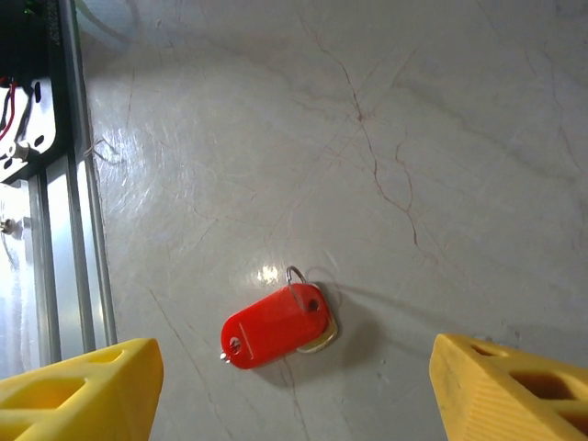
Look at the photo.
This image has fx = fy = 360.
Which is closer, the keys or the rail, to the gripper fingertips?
keys

